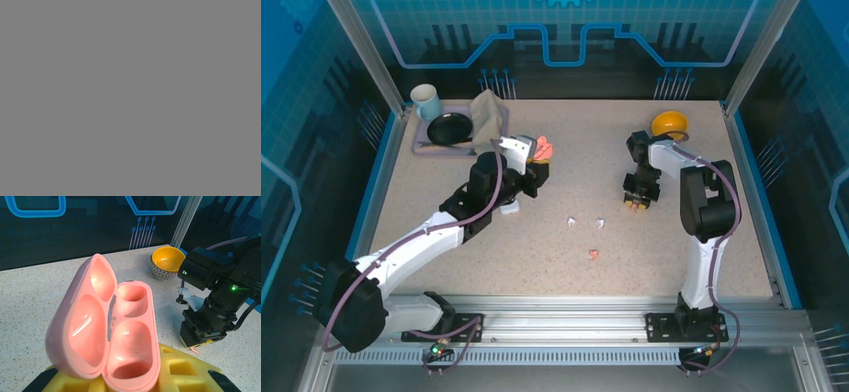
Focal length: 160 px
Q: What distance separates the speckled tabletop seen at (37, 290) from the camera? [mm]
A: Approximately 421 mm.
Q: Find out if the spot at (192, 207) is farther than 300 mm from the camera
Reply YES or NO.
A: YES
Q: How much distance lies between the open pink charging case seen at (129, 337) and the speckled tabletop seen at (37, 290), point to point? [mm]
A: That's roughly 433 mm.
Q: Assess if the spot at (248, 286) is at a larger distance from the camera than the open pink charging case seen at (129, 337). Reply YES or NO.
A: YES
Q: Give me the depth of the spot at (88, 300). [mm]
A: It's 60 mm away.
